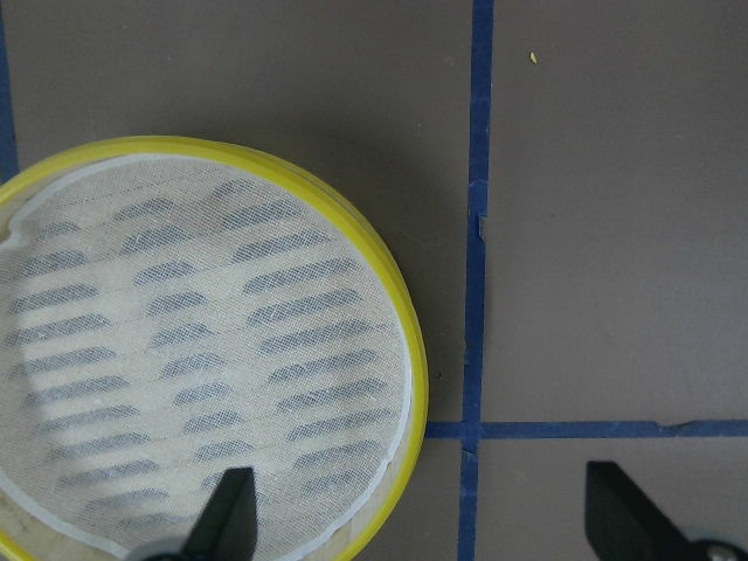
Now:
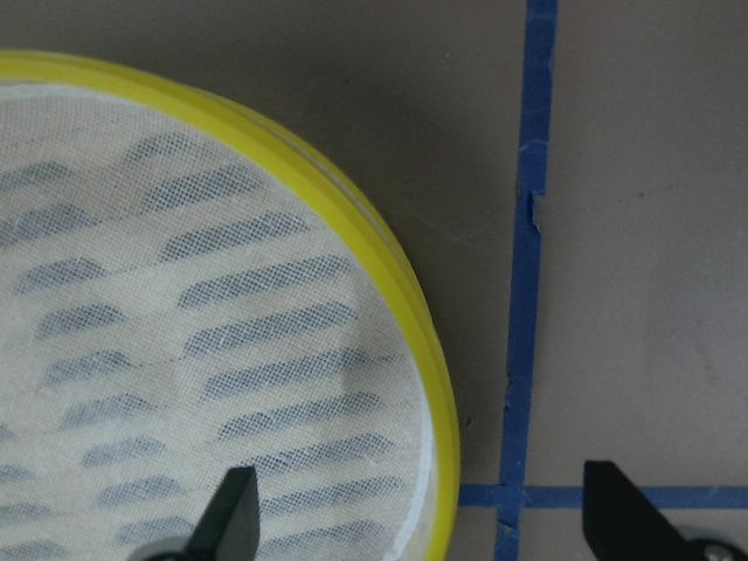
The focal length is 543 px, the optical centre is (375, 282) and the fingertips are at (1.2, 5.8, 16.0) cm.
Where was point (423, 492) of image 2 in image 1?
[406, 416]
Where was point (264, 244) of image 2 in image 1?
[301, 251]
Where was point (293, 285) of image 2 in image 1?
[320, 277]
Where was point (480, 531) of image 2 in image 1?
[450, 456]
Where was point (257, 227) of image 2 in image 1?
[296, 239]
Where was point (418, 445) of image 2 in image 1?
[403, 383]
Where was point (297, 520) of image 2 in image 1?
[321, 440]
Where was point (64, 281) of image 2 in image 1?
[168, 276]
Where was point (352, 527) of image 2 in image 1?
[359, 445]
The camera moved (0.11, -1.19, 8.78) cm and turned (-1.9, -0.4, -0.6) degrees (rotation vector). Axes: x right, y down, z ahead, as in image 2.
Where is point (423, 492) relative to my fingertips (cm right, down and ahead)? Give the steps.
In image 1: (406, 416)
Lens distortion: small
Corrected for the turn = (406, 416) rotated by (1.9, 0.4, 0.6) degrees = (408, 397)
Disparity in y = 397 - 492 = -95 px
Pixels from centre = 397 - 282 = 115 px
Depth = (focal length × move down - pixels from centre × move ahead) / disparity = (543 × (-1.19) - 115 × 8.78) / (-95) = (-646.17 - 1009.7) / (-95) = -1655.87 / (-95) = 17.4 cm
Right of the camera = (x - centre x) × depth / focal length = (423 - 375) × 17.4 / 543 = 1.5 cm
Down from the camera = (y - centre y) × depth / focal length = (492 - 282) × 17.4 / 543 = 6.7 cm
Offset = (right, down, depth) - fingertips = (1.5, 6.7, 17.4) - (1.2, 5.8, 16.0) = (0.3, 0.9, 1.4) cm
Between the fingers? maybe
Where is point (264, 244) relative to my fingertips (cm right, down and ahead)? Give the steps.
In image 1: (301, 251)
Lens distortion: small
Corrected for the turn = (301, 251) rotated by (1.9, 0.4, 0.6) degrees = (305, 232)
Disparity in x = 305 - 264 = 41 px
Pixels from centre = 305 - 375 = -70 px
Depth = (focal length × move right - pixels from centre × move ahead) / disparity = (543 × 0.11 - (-70) × 8.78) / 41 = (59.73 - (-614.6)) / 41 = 674.33 / 41 = 16.4 cm
Right of the camera = (x - centre x) × depth / focal length = (264 - 375) × 16.4 / 543 = -3.4 cm
Down from the camera = (y - centre y) × depth / focal length = (244 - 282) × 16.4 / 543 = -1.1 cm
Offset = (right, down, depth) - fingertips = (-3.4, -1.1, 16.4) - (1.2, 5.8, 16.0) = (-4.6, -6.9, 0.4) cm
Between the fingers? no
